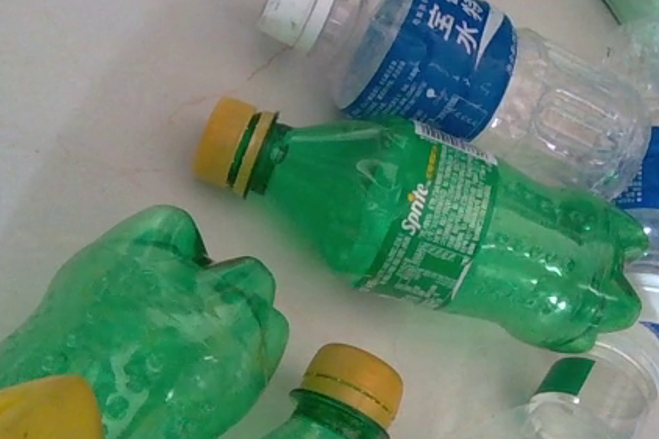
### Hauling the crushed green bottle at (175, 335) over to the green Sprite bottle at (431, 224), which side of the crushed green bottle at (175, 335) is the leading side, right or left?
right

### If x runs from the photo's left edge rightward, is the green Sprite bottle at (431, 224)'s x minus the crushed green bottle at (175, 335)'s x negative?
no

